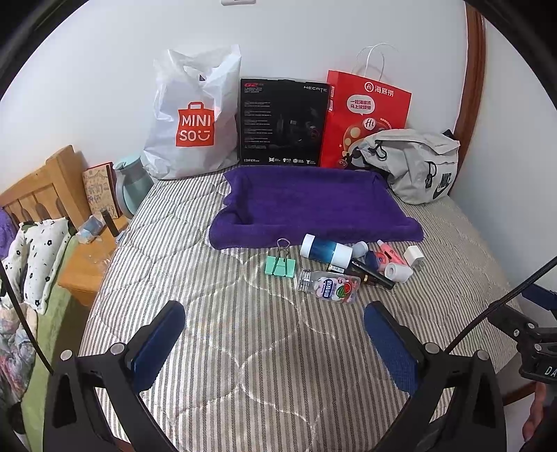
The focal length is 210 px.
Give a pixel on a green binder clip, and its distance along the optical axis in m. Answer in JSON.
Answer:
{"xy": [280, 266], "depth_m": 0.301}

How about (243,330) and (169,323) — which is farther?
(243,330)

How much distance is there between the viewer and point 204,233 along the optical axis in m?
0.361

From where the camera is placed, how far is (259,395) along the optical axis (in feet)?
0.616

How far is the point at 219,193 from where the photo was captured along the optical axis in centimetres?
44.9

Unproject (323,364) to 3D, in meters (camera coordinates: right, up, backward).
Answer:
(0.056, -0.145, -0.215)

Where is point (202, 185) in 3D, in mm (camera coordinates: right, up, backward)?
(-170, 130, -472)

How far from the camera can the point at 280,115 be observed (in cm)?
44.6

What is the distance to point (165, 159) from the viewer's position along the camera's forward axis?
0.433 metres

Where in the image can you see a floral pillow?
[38,260]

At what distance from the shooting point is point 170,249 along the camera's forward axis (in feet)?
1.085

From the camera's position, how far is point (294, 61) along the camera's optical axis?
1.295 feet

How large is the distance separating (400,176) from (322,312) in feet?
1.301

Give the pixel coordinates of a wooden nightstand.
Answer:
[87,267]

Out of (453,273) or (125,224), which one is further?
(125,224)

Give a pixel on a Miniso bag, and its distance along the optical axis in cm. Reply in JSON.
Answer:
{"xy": [190, 119], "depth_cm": 37.5}

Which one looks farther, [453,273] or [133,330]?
[453,273]

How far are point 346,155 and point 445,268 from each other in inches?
14.26

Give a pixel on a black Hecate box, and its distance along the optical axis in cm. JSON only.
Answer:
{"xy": [283, 121], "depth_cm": 45.8}

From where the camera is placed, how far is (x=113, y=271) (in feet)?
0.947

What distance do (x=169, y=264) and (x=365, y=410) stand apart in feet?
1.121

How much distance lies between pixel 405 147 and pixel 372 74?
0.817 feet
